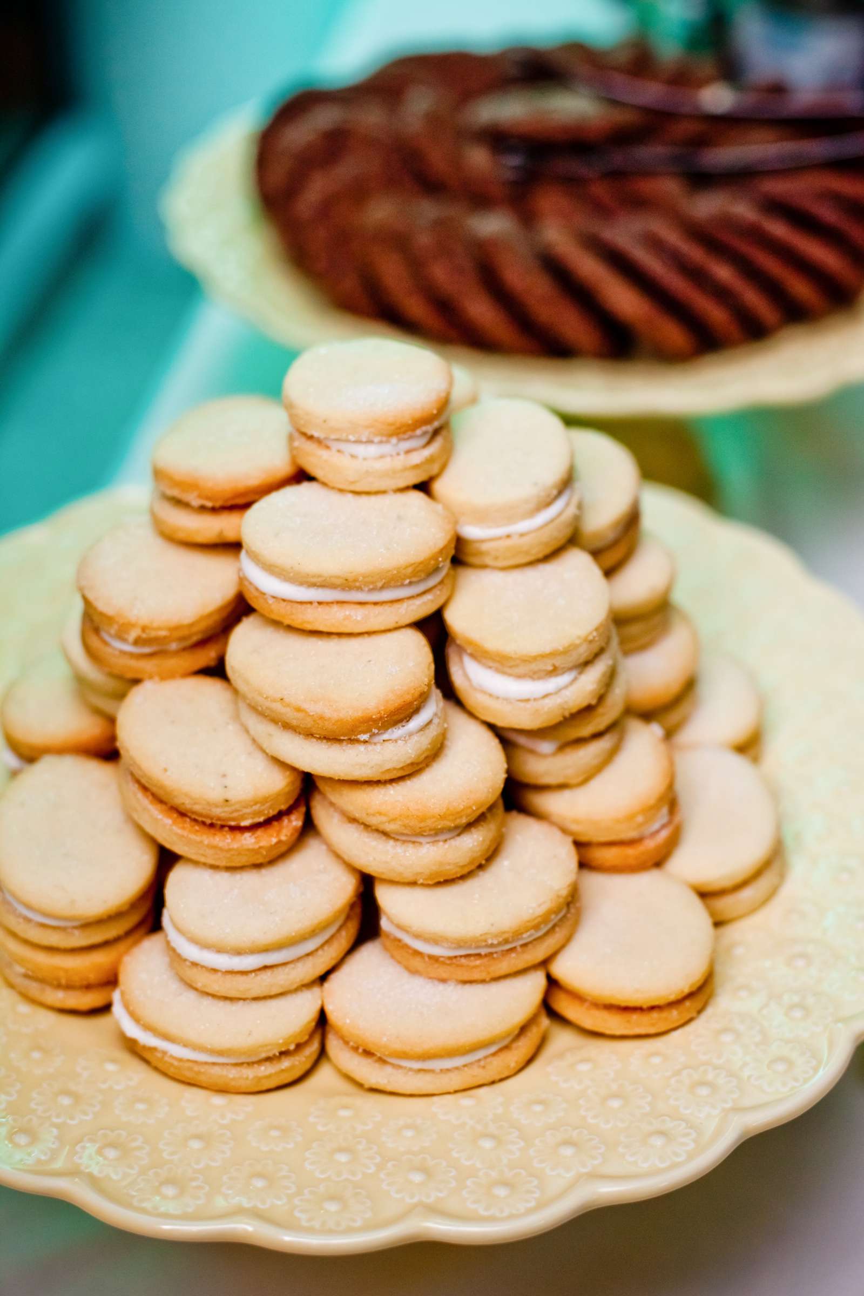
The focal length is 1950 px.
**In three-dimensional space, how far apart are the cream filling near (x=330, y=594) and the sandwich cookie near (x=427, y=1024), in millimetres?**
100

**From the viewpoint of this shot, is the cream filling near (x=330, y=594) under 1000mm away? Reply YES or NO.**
YES

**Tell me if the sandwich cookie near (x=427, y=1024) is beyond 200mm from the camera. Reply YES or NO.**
YES

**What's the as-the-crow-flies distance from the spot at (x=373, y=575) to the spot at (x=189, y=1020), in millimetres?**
109

